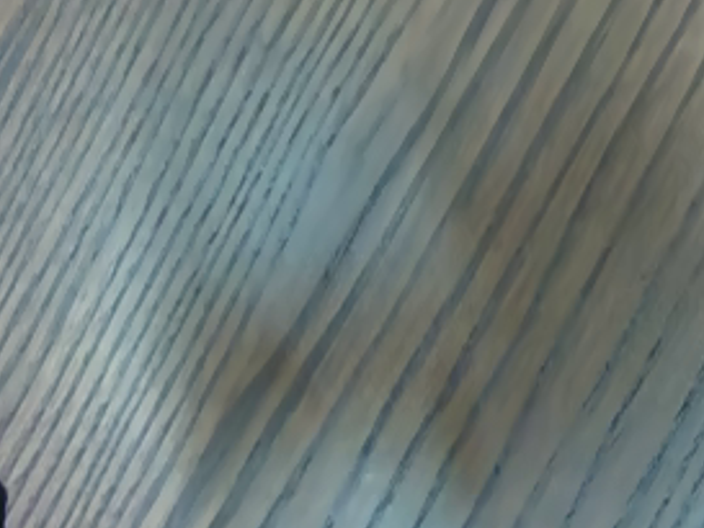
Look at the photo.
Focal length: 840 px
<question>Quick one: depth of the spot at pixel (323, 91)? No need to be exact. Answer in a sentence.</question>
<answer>I'd say 19cm.</answer>
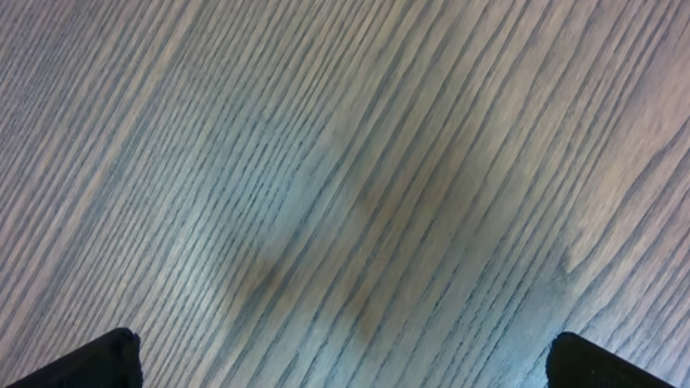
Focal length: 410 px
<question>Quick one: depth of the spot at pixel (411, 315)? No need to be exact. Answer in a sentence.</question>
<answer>I'd say 19cm.</answer>
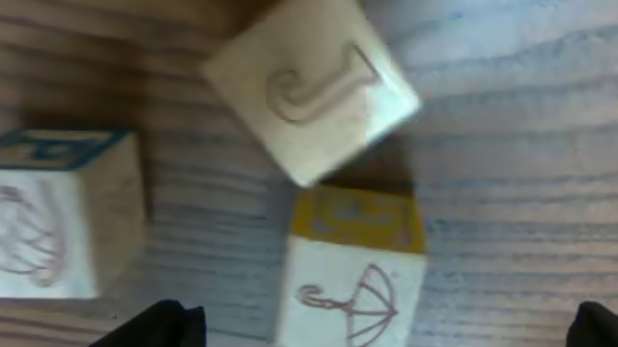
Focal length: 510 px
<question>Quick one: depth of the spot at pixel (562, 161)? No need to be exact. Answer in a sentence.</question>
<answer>I'd say 12cm.</answer>
